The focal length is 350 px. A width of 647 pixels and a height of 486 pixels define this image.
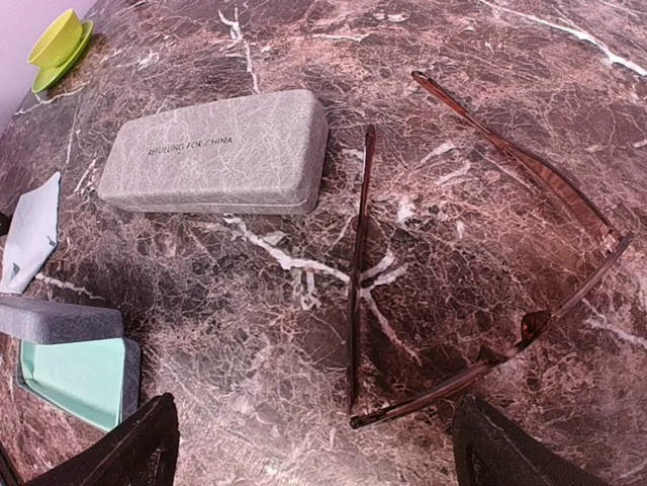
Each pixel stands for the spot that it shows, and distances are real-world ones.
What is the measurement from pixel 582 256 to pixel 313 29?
0.250 metres

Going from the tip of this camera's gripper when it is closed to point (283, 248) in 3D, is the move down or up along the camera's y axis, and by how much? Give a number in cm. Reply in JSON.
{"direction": "up", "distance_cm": 4.9}

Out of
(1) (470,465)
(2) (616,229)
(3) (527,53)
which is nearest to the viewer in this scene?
(1) (470,465)

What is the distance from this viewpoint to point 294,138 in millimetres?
172

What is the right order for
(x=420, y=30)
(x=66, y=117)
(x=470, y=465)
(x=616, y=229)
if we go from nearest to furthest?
(x=470, y=465), (x=616, y=229), (x=420, y=30), (x=66, y=117)

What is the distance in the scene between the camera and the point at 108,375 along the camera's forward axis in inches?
8.05

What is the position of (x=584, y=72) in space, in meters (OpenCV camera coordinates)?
(0.186, -0.117, 0.167)

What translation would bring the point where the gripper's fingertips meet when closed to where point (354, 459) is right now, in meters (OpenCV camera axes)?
(0.020, 0.055, 0.055)

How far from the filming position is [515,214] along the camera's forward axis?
16.1cm

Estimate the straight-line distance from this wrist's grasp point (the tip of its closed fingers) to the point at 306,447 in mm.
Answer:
82

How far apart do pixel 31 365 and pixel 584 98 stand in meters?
0.487

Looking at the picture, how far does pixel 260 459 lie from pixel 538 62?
302mm

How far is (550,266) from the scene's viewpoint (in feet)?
0.483

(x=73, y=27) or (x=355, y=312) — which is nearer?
(x=355, y=312)

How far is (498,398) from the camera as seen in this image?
138mm

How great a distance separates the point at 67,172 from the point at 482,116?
38.1cm

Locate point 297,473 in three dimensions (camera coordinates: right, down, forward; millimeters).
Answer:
(-9, 120, 154)

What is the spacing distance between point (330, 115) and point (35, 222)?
0.327 metres

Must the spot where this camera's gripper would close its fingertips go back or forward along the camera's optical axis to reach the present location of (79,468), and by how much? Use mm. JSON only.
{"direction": "back", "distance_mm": 41}

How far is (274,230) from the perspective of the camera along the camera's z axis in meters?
0.200

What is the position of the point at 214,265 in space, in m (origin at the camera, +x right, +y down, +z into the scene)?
(-0.060, 0.013, 0.205)

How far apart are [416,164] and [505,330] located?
10.1 cm

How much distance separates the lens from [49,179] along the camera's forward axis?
309 millimetres

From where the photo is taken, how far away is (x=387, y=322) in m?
0.166

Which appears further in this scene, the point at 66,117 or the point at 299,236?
the point at 66,117

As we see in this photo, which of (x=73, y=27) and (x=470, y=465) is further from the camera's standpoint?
(x=73, y=27)

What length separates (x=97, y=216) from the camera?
25.7 cm
